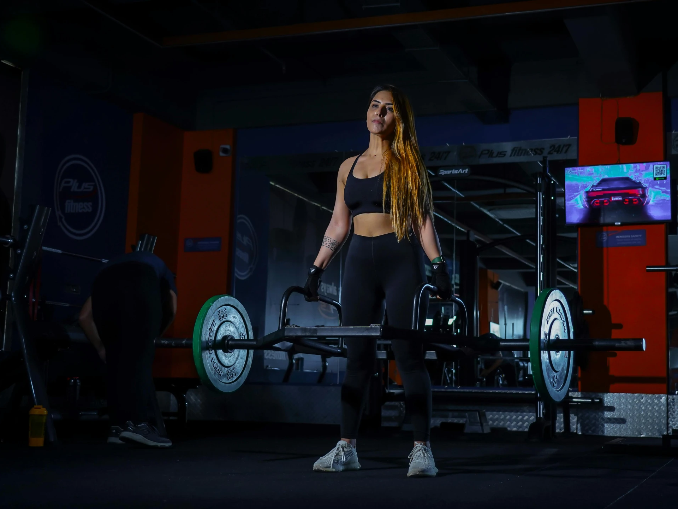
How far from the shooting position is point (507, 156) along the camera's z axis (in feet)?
23.7

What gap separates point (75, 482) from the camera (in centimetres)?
277

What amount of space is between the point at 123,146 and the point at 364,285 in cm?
532

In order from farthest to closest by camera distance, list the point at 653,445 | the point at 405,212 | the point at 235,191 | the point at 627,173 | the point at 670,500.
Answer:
1. the point at 235,191
2. the point at 627,173
3. the point at 653,445
4. the point at 405,212
5. the point at 670,500

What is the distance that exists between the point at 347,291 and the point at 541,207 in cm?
325

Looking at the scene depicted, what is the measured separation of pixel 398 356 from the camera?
3.00 metres

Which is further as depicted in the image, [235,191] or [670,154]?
[235,191]

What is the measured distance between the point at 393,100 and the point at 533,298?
17.1 feet

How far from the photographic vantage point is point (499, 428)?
650 cm

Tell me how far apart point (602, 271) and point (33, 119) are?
16.3ft

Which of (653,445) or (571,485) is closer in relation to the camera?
(571,485)

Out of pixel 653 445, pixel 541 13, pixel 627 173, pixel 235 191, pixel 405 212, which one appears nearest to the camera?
pixel 405 212

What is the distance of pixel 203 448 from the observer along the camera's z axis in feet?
13.9

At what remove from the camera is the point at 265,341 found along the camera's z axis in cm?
303

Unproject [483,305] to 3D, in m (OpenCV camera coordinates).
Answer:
(1.48, 0.52, 8.18)

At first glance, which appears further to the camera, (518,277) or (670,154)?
(518,277)

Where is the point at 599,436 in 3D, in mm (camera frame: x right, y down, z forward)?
(2054, 1433, 6269)

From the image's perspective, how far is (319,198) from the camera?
853 centimetres

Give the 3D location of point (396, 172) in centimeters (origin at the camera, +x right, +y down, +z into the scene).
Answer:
(22, -31, 306)

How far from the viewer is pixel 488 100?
7.16 meters

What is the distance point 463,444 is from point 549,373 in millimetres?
1400

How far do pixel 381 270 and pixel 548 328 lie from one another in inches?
41.5

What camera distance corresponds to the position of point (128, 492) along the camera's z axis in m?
2.51
